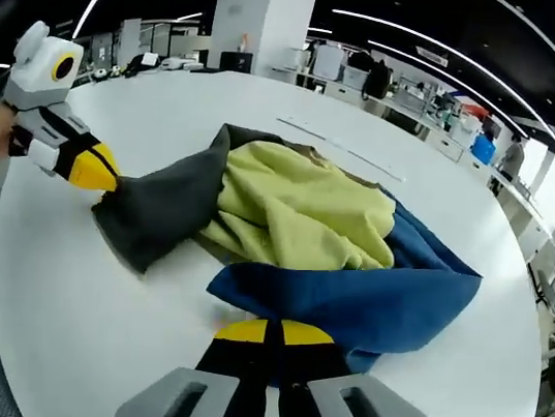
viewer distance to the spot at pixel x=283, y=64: 235.7 cm
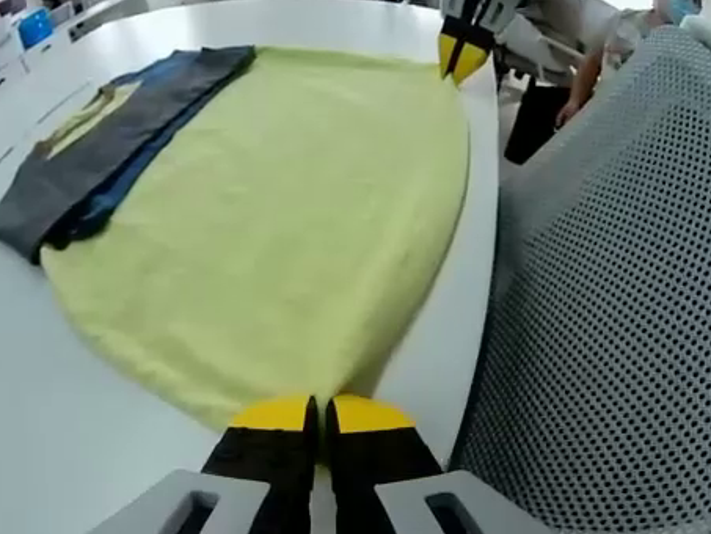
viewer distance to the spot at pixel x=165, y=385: 12.5 cm
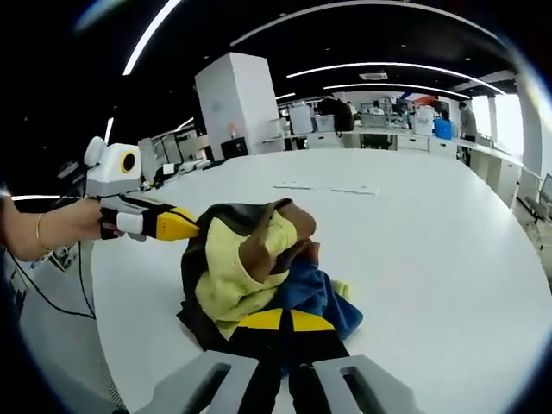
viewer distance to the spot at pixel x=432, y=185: 36.7 cm
